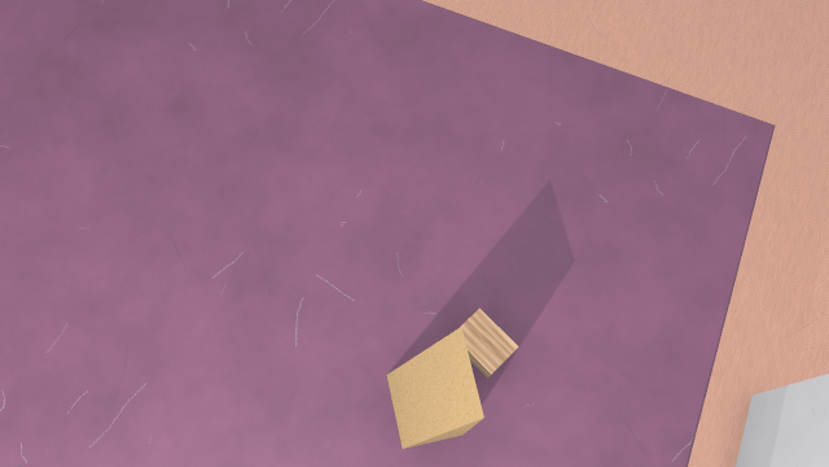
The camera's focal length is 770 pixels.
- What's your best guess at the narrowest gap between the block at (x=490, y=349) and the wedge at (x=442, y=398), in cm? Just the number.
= 1.3
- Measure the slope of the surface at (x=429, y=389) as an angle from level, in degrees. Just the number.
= 70
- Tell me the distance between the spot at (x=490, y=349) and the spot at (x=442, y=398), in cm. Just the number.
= 7.9
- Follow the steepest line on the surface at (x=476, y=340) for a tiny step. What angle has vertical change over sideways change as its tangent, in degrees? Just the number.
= 0
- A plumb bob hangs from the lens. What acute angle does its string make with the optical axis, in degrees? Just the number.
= 19
